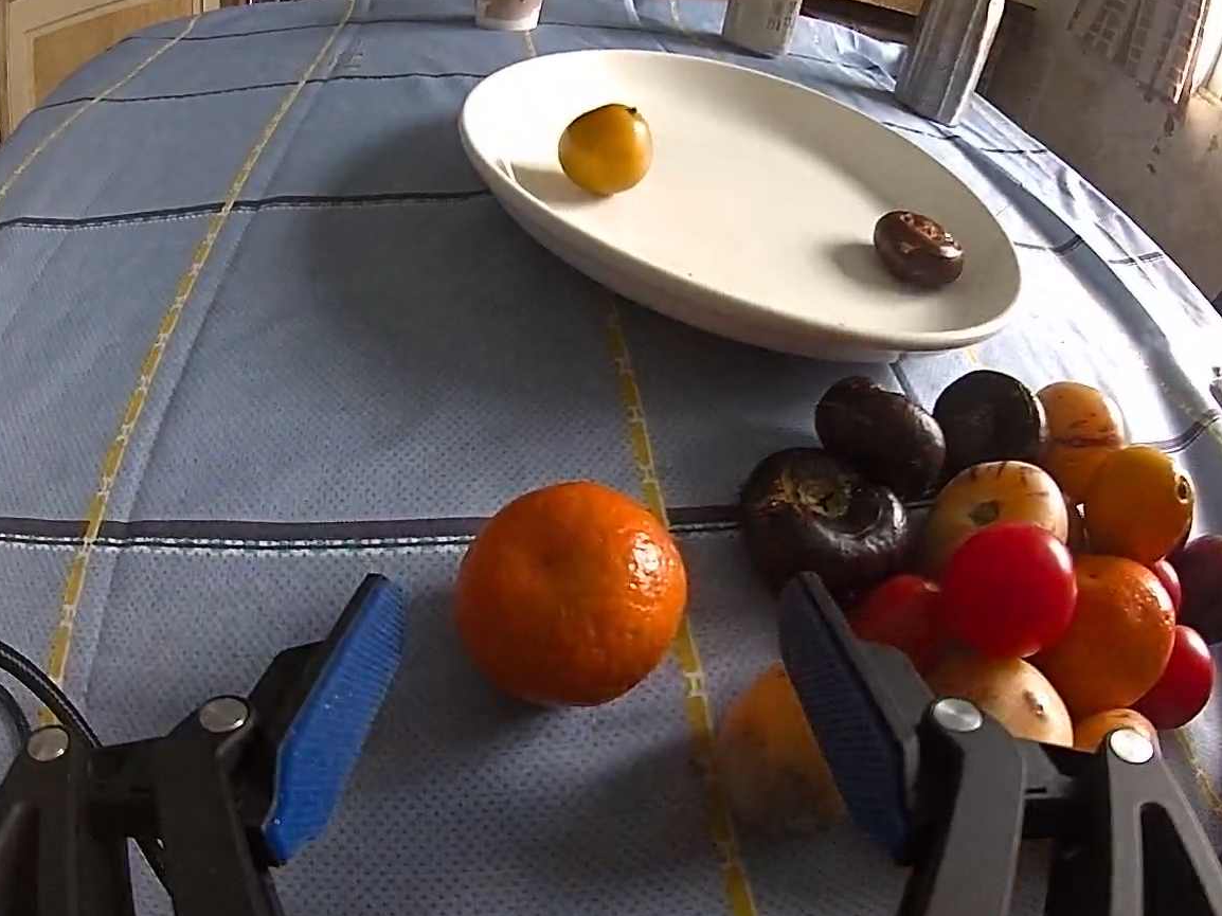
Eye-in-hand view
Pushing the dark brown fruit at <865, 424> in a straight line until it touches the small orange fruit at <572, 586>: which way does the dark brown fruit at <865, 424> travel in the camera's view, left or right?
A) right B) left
B)
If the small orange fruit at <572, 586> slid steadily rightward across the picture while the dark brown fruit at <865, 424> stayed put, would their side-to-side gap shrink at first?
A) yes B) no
A)
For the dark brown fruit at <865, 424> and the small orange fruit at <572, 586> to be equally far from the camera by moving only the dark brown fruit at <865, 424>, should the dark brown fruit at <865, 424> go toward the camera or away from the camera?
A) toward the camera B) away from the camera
A)
